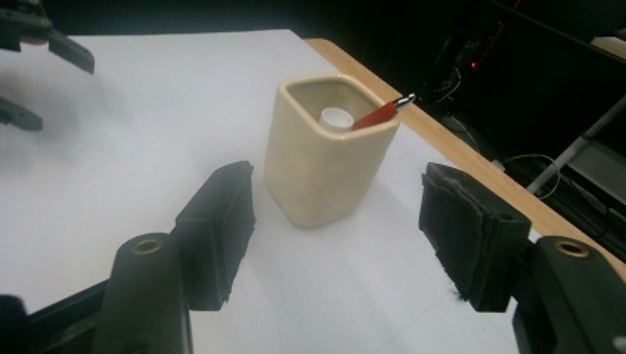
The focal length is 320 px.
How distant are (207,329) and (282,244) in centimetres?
8.8

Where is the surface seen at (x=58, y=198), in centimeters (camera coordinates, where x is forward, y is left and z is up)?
(25.8, 20.6, -1.8)

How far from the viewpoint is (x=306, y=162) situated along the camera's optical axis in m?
0.236

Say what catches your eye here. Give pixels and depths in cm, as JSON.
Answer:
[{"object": "red pen", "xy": [380, 112], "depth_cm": 24.8}, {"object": "cup", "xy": [322, 155], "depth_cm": 22.5}]

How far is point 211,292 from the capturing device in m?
0.073

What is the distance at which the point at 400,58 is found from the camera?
140.7 cm

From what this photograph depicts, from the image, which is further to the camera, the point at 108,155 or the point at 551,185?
the point at 551,185

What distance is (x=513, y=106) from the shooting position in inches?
60.21

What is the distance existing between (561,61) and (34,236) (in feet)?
5.548

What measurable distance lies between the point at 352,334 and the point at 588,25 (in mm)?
1585

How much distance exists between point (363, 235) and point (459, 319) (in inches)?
4.05

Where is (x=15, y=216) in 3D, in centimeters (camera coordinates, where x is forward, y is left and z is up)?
(23.9, 22.3, -3.0)

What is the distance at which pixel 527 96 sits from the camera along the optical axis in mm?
1442

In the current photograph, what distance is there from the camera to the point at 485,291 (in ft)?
0.243

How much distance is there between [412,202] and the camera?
0.347 m

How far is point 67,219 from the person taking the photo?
0.809 ft

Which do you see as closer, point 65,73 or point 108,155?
point 108,155
